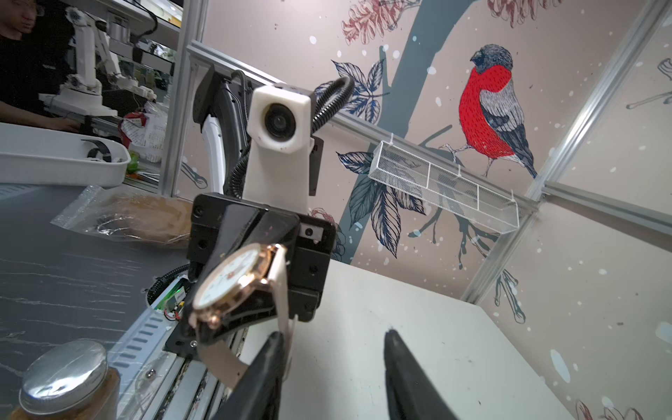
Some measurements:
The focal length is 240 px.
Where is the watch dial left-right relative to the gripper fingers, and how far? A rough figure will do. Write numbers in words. Forty-six millimetres to the left
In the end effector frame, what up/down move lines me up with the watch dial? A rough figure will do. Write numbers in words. Twenty-three millimetres up
